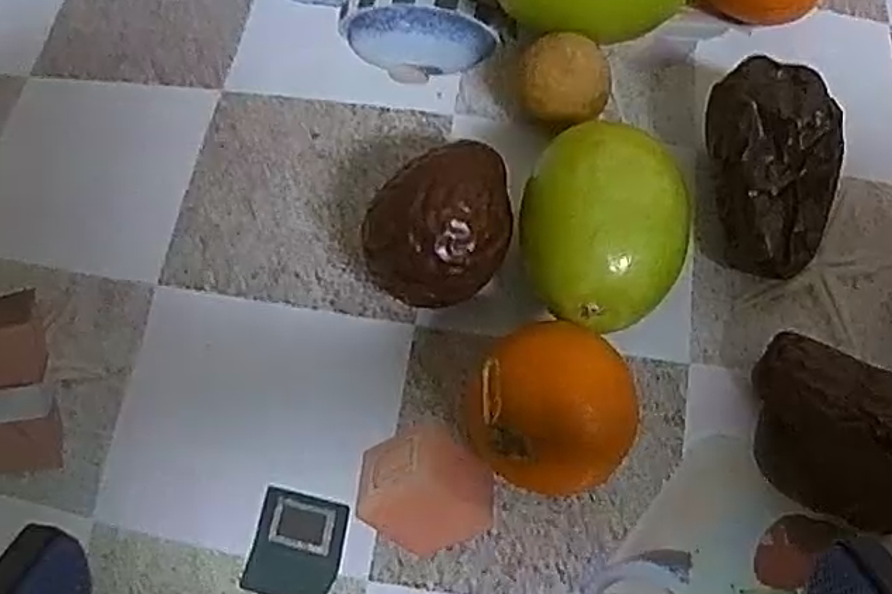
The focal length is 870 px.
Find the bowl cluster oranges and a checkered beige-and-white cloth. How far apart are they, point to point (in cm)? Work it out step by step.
Bowl cluster oranges: pixel (552, 407), depth ≈ 16.5 cm
Checkered beige-and-white cloth: pixel (201, 190), depth ≈ 22.2 cm
Offset across the image ≈ 9.7 cm
Depth offset = 22.2 - 16.5 = 5.7 cm
Straight-line distance = √(offset across the image² + depth offset²) = √(9.7² + 5.7²) = 11.3 cm
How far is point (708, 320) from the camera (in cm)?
20.5
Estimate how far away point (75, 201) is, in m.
0.22
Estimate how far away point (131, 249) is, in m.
0.21
